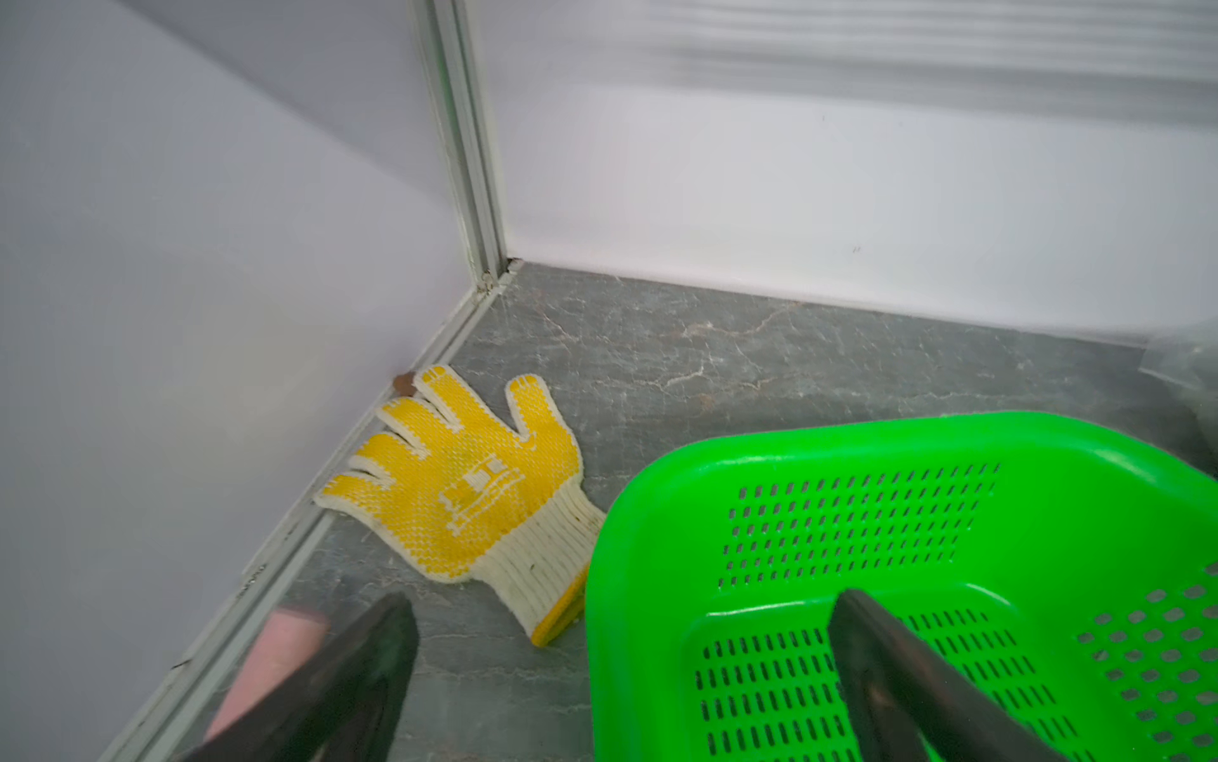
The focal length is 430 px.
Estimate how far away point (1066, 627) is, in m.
0.217
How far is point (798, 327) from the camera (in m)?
0.410
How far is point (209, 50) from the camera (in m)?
0.234
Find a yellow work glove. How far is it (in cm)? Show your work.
Pixel: (461, 487)
Edges: (432, 579), (552, 398)
Size in the image = sqrt((552 - 432)**2 + (579 - 398)**2) = 217 px
True size ~ 13.8 cm
Distance from the camera = focal length * true size / size in the image = 430 * 13.8 / 217 = 27.3 cm
